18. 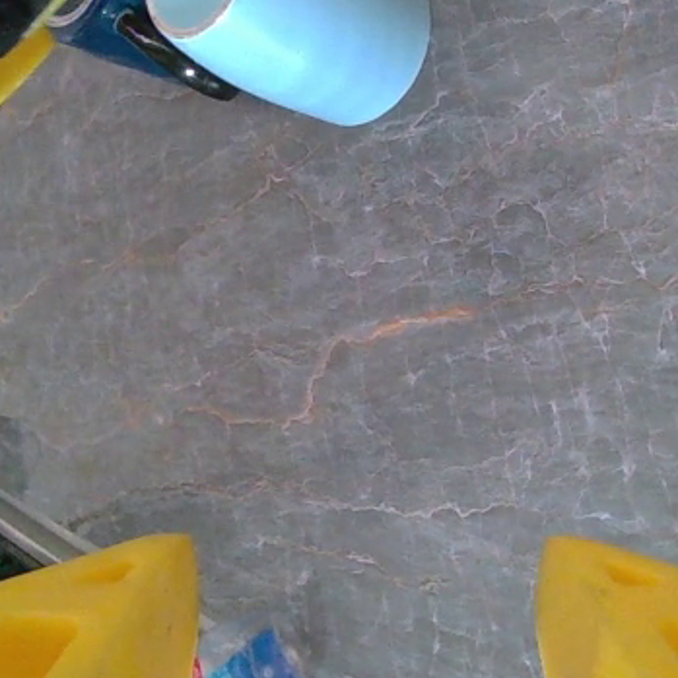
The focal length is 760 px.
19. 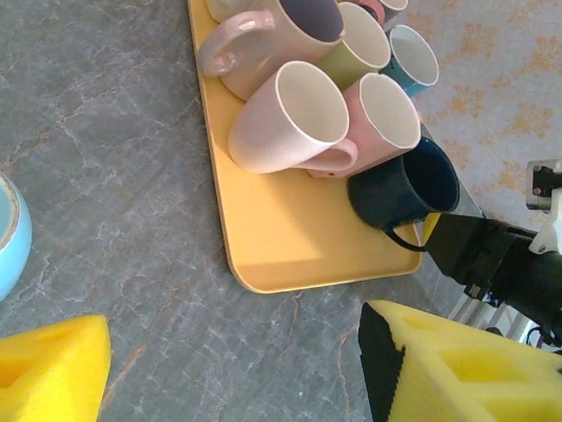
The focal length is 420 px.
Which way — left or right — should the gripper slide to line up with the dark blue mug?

Right.

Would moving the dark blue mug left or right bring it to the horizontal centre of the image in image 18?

Right.

